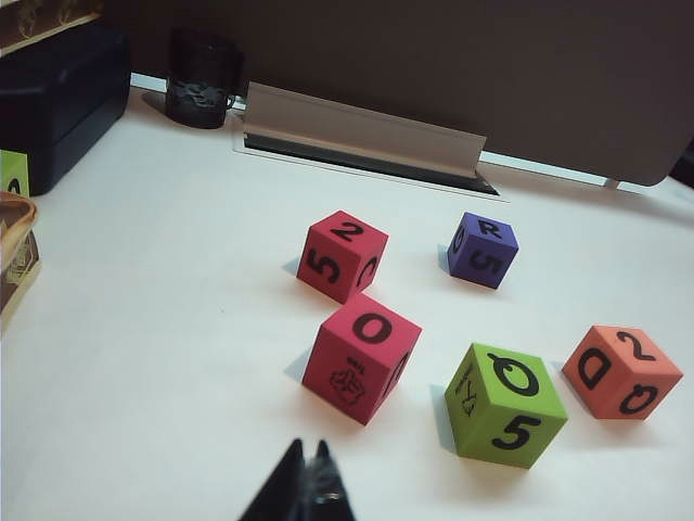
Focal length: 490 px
Question: From the viewpoint of someone looking back toward the camera, is the red cube at (343, 250) left of the lime-green block at (506, 413)?
Answer: no

Question: Looking from the camera, on which side of the orange block at (620, 373) would you fail to find the lime-green block at (506, 413), right or left?
Answer: right

Question: Numbering the items starting from the image's right edge, which gets number 1, the orange block at (620, 373) or the red cube at (343, 250)?
Answer: the orange block

